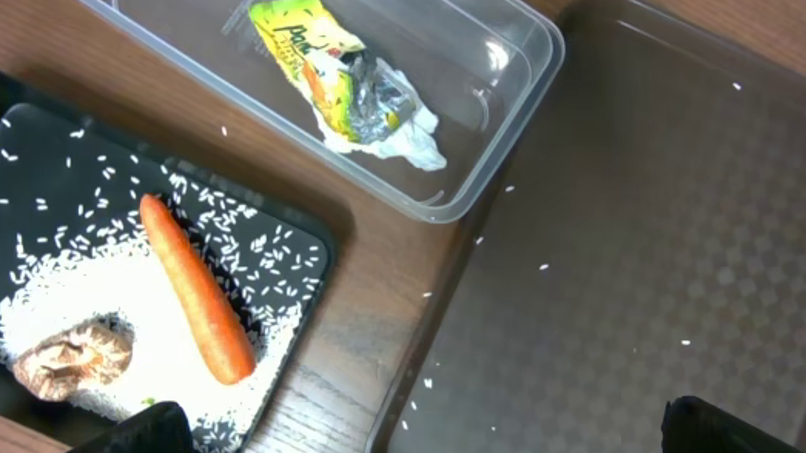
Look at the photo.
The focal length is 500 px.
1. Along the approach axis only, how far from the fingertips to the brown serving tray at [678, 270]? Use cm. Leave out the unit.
25.0
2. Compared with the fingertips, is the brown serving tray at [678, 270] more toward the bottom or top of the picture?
top
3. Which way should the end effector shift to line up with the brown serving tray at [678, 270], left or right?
right
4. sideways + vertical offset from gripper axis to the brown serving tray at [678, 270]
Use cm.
right by 18.4, then down by 10.2
